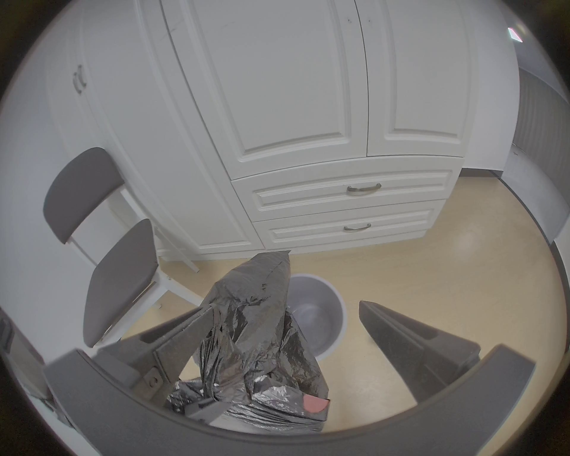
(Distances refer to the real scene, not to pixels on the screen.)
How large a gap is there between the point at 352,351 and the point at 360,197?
0.530 meters

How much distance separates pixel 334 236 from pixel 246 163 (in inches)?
17.33

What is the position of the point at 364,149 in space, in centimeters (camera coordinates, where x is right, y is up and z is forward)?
(21.1, 21.1, 35.3)

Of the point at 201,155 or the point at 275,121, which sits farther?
the point at 201,155

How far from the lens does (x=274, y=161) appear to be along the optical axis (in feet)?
1.290

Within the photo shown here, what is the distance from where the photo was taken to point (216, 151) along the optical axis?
14.54 inches

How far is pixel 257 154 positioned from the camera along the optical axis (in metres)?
0.382

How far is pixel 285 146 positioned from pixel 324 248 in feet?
1.598

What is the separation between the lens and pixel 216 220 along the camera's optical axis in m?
0.573

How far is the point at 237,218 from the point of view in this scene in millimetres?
561

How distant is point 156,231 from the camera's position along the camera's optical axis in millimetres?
552

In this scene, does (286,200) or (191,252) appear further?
(191,252)

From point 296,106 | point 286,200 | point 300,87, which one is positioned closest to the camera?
point 300,87

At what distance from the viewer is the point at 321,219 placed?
54.9 cm

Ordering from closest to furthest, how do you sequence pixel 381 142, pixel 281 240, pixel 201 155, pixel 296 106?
pixel 296 106, pixel 381 142, pixel 201 155, pixel 281 240

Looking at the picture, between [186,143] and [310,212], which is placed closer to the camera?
[186,143]

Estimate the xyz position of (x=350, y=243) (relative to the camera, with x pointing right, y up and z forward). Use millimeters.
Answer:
(299, -69, 665)

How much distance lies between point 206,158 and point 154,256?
0.983ft

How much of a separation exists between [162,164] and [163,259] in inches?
34.38

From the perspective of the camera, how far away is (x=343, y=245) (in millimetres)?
675

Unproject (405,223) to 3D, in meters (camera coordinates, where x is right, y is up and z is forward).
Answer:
(0.513, 0.021, 0.549)

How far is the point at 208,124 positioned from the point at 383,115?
17.09 inches

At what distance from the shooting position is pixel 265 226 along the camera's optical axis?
1.930ft
